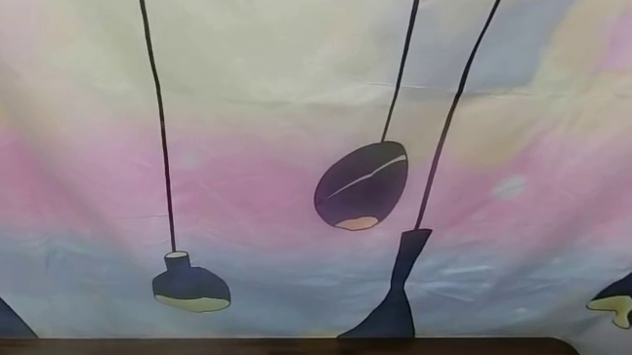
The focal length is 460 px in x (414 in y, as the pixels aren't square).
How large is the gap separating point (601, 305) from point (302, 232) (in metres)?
0.464

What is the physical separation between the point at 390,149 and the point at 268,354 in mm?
431

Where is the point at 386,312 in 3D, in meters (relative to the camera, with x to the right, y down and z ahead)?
(0.104, 0.223, 0.685)

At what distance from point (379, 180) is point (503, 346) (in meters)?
0.458

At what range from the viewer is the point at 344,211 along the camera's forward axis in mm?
536

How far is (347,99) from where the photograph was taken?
44.3 centimetres

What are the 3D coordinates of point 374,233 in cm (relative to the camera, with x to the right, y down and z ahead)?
(7.0, 7.6, 56.6)

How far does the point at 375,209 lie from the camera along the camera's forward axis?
543 mm

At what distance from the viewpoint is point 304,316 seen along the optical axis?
2.177ft

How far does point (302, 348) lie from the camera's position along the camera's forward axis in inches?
28.57

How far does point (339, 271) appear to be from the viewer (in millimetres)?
596

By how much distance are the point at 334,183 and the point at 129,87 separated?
235 mm

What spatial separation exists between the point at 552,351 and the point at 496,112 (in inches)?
19.60

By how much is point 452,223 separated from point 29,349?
66.8cm

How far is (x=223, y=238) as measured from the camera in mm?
552

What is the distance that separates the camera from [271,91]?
43.1 centimetres

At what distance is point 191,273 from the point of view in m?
0.590

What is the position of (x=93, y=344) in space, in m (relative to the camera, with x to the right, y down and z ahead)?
(-0.365, 0.305, 0.689)
